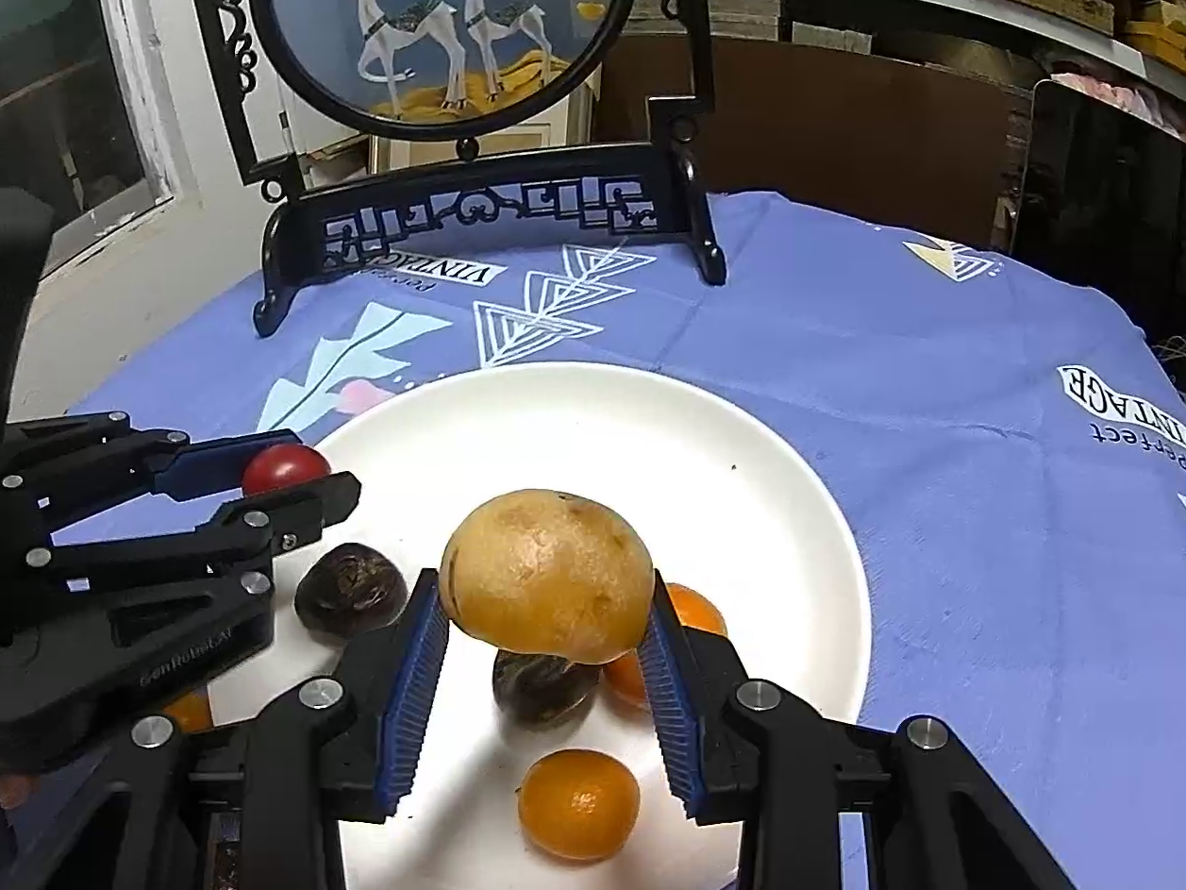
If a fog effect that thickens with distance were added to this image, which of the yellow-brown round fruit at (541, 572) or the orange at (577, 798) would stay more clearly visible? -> the yellow-brown round fruit
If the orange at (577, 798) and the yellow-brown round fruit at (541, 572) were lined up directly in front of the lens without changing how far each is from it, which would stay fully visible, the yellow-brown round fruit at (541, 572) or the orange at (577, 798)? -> the yellow-brown round fruit
